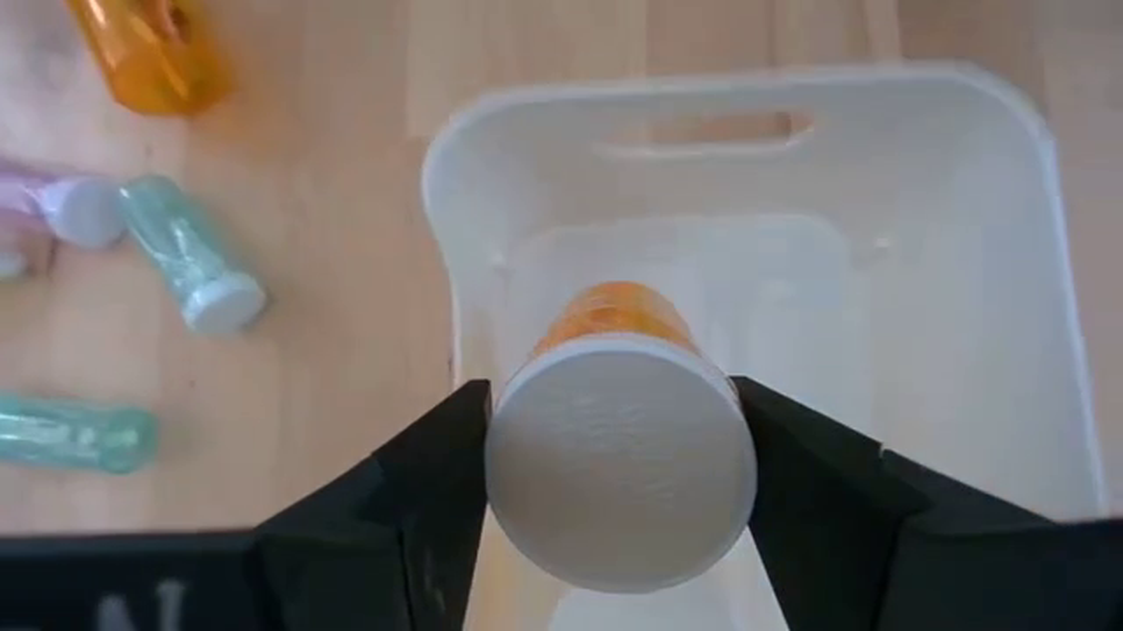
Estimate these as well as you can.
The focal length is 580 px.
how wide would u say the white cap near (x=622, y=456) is Around 41 mm.
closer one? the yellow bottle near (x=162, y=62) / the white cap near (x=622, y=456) The white cap.
